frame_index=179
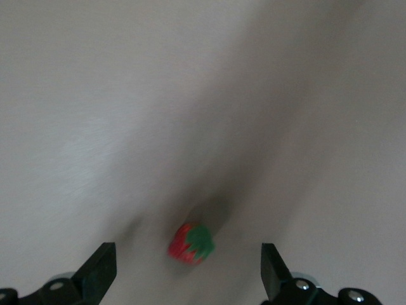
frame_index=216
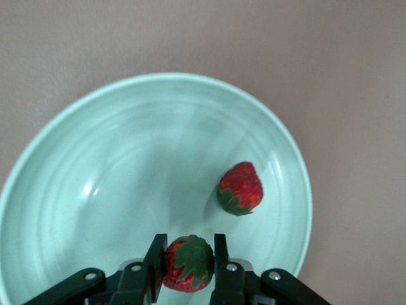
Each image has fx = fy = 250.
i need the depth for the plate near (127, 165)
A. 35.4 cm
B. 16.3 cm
B

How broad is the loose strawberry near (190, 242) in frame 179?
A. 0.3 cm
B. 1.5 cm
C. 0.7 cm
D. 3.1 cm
D

